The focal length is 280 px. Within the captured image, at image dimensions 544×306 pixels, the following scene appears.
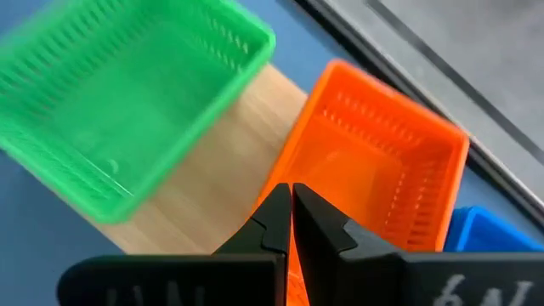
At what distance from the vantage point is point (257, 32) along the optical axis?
27.2 cm

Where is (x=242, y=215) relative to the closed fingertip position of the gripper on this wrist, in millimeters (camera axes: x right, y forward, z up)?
(-36, 166, -38)

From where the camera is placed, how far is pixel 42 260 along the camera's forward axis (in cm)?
23.8

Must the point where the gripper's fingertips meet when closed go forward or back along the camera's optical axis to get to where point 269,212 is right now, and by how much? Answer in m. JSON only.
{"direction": "back", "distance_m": 0.026}

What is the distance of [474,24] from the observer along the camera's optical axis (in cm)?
130.3

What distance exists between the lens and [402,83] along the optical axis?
362 mm

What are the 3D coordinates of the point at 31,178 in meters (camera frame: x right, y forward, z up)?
(-0.212, 0.256, -0.020)

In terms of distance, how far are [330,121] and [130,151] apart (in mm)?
209

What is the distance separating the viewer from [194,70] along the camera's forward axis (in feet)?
1.021

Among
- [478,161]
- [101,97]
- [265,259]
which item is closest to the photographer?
[265,259]

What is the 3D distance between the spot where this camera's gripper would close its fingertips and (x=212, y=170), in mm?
186

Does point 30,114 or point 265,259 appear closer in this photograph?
point 265,259

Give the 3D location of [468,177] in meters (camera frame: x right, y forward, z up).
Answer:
(0.235, 0.338, -0.025)

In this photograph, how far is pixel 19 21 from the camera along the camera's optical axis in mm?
297

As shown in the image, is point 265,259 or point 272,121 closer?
point 265,259

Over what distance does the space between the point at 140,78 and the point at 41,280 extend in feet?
0.653

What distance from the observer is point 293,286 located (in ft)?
0.838

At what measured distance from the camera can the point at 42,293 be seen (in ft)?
0.759

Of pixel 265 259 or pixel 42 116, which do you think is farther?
pixel 42 116

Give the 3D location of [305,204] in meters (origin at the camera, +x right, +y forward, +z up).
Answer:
(0.011, 0.089, -0.015)

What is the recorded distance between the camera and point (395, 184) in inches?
12.43

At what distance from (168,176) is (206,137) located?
2.09 inches

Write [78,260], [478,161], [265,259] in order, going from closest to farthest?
[265,259]
[78,260]
[478,161]

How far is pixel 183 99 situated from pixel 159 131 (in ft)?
0.137

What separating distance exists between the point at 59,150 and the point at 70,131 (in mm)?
21

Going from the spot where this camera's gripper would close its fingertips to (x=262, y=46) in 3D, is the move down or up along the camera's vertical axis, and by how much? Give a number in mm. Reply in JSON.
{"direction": "up", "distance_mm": 123}
